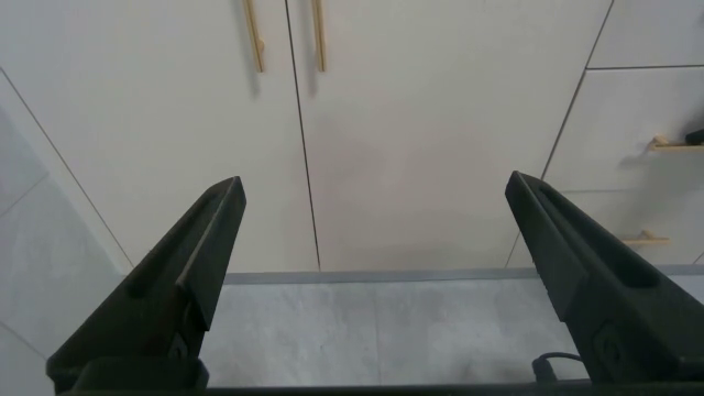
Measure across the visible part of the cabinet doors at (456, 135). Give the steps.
Actual span ≈ 38.6 cm
Endpoints: (307, 135), (554, 135)
Span in the image = 554 - 307 = 247 px
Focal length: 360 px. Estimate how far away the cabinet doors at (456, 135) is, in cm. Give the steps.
Depth = focal length · actual span / span in the image = 360 · 38.6 / 247 = 56.3 cm
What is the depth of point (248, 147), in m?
0.559
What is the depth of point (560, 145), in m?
0.572
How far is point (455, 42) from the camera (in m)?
0.463
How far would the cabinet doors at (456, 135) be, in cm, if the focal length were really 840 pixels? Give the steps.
Depth = focal length · actual span / span in the image = 840 · 38.6 / 247 = 131.3 cm
